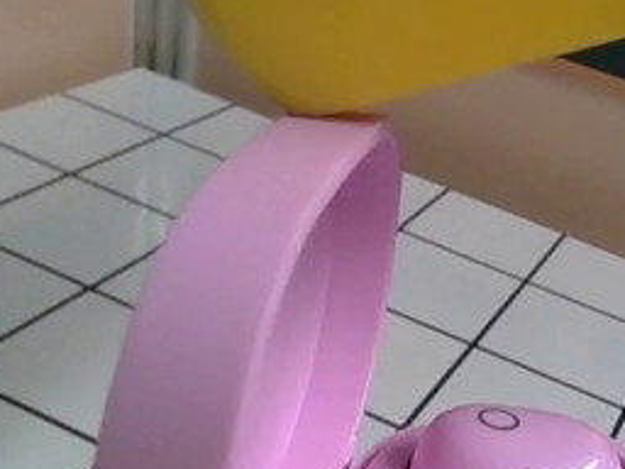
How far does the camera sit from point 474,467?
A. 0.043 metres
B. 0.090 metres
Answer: B. 0.090 metres
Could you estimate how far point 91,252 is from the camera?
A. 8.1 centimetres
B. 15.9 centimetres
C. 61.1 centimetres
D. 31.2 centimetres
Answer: C. 61.1 centimetres
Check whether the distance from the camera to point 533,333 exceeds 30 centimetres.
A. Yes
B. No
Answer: A. Yes
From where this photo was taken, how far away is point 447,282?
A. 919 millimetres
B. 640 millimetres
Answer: B. 640 millimetres
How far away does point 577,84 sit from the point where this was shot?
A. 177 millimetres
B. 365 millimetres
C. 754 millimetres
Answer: C. 754 millimetres
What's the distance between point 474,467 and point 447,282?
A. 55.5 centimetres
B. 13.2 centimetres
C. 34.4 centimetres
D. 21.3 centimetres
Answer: A. 55.5 centimetres
